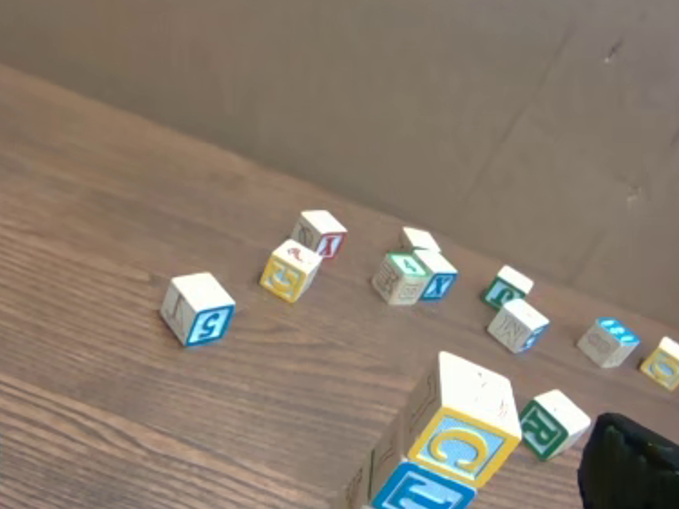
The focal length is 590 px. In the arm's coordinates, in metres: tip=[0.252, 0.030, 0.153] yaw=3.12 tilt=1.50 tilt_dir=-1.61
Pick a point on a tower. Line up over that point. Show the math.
Tower: pixel (449, 457)
Spot straight below the gripper: below the image
Gap right in the image ≈ 0.094 m
Gap up in the image ≈ 0.075 m
Image right, in the arm's axes = (cos(yaw), sin(yaw)) = (cos(3.12), sin(3.12)) = (-1.000, 0.022)
Image up, in the arm's axes = (-sin(yaw), cos(yaw)) = (-0.022, -1.000)
Move = gap right × image right + gap up × image up = 0.094 × (-1.000, 0.022) + 0.075 × (-0.022, -1.000) = (-0.096, -0.073) m
Goal = tip + move = (0.252, 0.030) + (-0.096, -0.073) = (0.156, -0.043) m
Length of the move = √((-0.096)² + (-0.073)²) = 0.121 m
Lined up already (within 0.02 m)? 0.121 ≥ 0.02, so no
